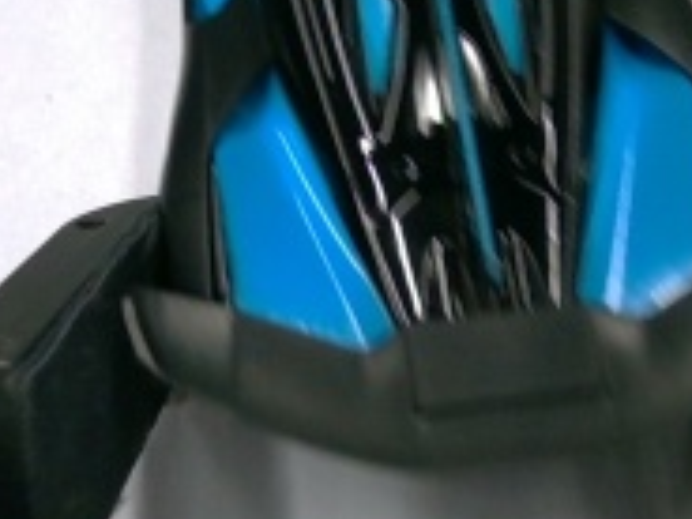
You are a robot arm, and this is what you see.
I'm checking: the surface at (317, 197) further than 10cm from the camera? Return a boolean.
false
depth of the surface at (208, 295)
7.5cm
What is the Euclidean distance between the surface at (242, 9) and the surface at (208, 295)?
3.2cm
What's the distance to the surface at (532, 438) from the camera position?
6.3cm
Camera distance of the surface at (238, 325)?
7.0cm
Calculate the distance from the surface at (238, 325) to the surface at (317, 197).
1.5cm
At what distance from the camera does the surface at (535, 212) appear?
7.7cm
